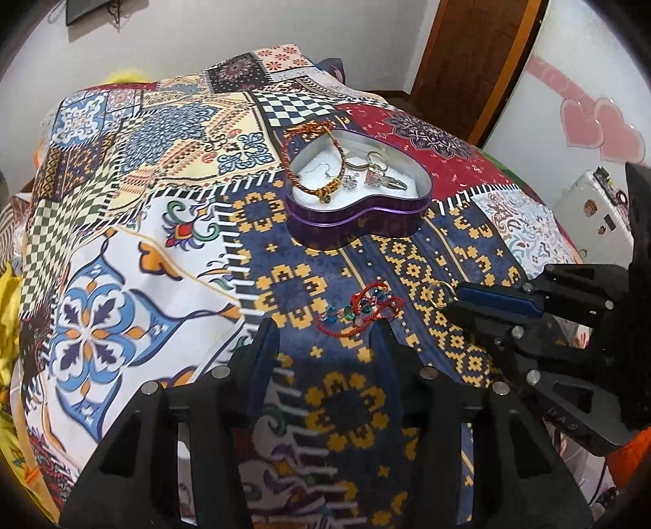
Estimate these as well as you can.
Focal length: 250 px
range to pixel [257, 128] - 22.6 cm.
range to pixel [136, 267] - 12.0 cm.
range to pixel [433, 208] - 18.3 cm.
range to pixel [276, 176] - 19.9 cm.
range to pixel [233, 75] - 47.5 cm.
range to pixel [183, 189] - 17.0 cm.
